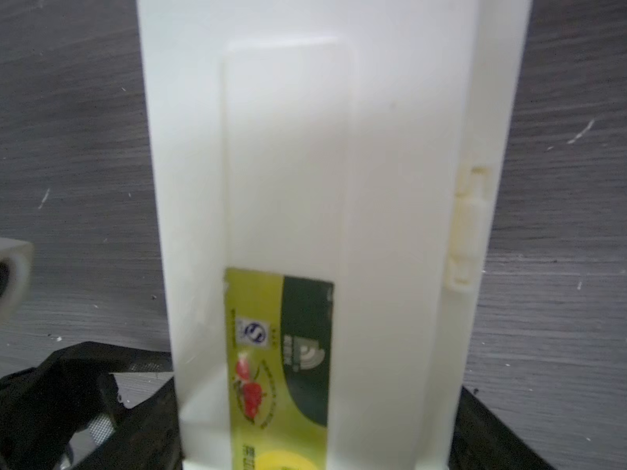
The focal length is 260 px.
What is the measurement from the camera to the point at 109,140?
0.188 m

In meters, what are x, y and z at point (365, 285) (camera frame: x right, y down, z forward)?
(0.013, 0.012, 0.065)

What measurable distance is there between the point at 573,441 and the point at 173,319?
21.0cm

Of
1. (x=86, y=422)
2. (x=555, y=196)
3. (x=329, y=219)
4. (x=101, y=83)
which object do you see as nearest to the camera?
(x=329, y=219)

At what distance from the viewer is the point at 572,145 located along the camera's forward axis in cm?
11.3

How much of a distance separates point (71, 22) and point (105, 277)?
0.164m

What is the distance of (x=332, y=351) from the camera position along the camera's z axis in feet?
0.226

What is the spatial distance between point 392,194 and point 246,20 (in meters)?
0.047

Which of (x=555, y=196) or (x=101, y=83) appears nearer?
(x=555, y=196)

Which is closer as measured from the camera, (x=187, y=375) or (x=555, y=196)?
(x=187, y=375)

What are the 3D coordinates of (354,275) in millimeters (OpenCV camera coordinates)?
(10, 9, 64)

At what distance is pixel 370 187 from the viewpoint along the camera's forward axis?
0.198 feet

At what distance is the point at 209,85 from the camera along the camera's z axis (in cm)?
6.2

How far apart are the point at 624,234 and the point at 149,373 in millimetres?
263

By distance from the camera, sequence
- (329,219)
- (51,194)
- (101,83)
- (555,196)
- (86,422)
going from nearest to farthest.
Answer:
(329,219), (555,196), (86,422), (101,83), (51,194)

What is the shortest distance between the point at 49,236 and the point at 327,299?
0.891ft

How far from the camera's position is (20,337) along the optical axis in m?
0.269

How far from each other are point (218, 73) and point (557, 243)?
15.7 cm

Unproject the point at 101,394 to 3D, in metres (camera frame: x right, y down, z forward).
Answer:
(-0.124, 0.088, 0.161)

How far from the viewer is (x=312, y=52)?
0.057 meters

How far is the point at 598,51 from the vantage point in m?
0.104

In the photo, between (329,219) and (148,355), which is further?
(148,355)

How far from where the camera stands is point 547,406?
5.41 inches
